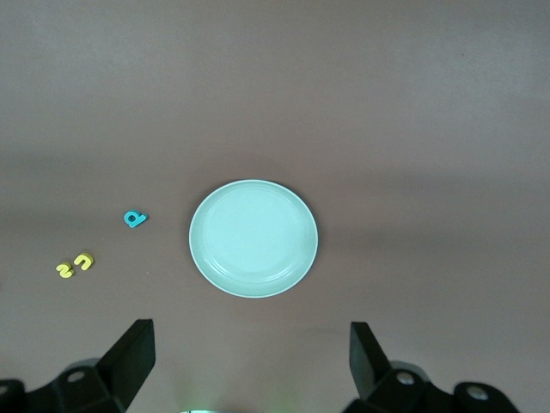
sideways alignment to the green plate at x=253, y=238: left by 0.023 meters
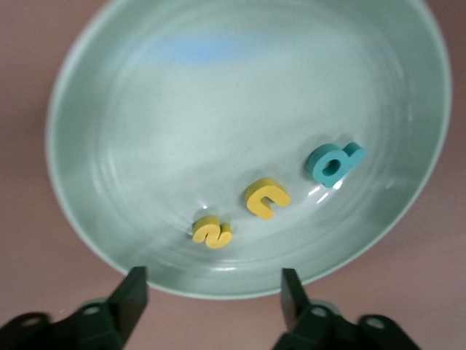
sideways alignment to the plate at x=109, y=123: left by 0.049 meters
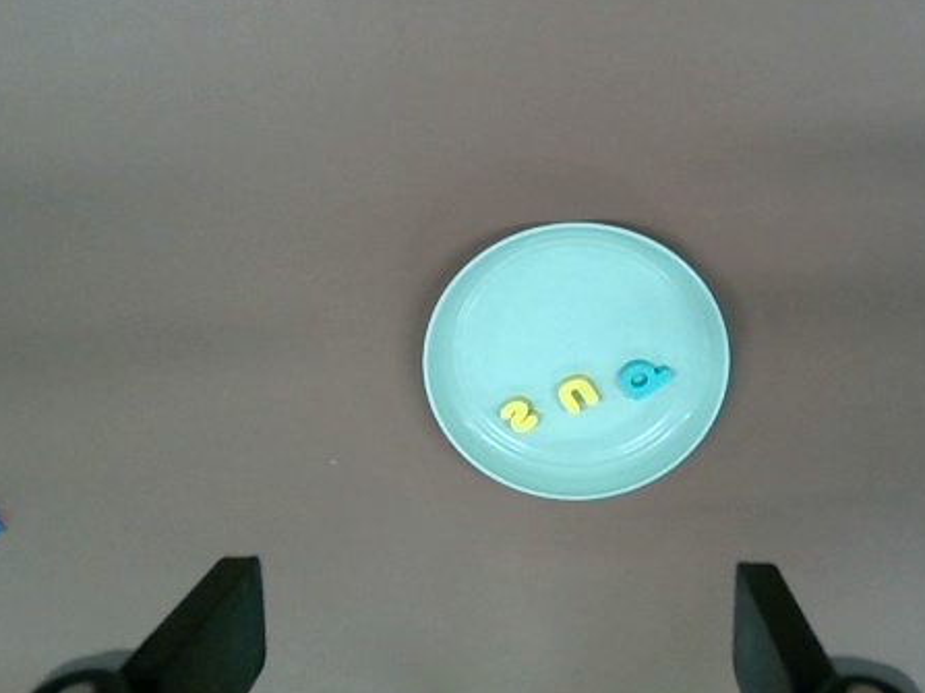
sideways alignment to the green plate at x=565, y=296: right by 0.018 meters
